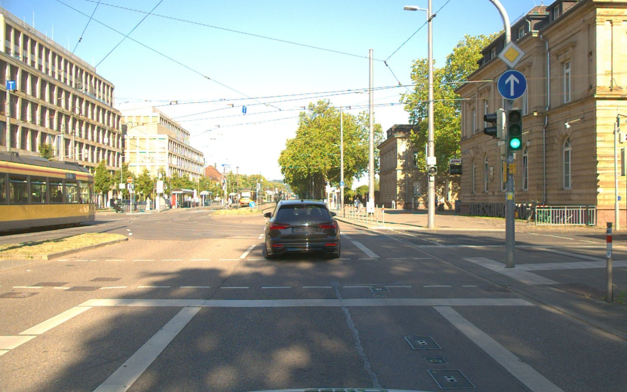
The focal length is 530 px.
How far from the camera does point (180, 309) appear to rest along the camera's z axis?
7.20 meters

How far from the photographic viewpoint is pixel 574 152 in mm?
27112

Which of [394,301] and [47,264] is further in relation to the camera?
[47,264]

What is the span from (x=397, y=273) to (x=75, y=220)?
77.4 feet

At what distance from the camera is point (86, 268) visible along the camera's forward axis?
1146 cm

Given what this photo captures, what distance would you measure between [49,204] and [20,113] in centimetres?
5420

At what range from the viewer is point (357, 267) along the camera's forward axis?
11.5m

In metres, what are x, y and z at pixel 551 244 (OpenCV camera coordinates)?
(6.90, 1.46, 15.63)

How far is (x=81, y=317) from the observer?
6688 millimetres

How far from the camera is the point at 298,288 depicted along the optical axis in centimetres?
882

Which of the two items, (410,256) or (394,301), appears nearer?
(394,301)

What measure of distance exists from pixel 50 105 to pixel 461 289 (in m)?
84.1

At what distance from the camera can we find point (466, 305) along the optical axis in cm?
748

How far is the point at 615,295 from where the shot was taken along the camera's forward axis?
7815mm

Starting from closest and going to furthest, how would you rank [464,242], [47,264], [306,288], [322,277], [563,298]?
[563,298] < [306,288] < [322,277] < [47,264] < [464,242]

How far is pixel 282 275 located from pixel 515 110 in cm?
2737

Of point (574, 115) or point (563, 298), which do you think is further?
point (574, 115)

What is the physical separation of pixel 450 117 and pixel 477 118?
22426 millimetres

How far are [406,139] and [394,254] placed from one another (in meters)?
61.0

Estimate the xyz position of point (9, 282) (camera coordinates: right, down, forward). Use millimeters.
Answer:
(-5548, 1530, 9468)

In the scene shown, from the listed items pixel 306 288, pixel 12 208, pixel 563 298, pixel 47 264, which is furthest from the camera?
pixel 12 208

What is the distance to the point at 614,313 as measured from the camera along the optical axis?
6.83 metres

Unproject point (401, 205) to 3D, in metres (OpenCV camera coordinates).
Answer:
(11.47, 1.69, 73.01)
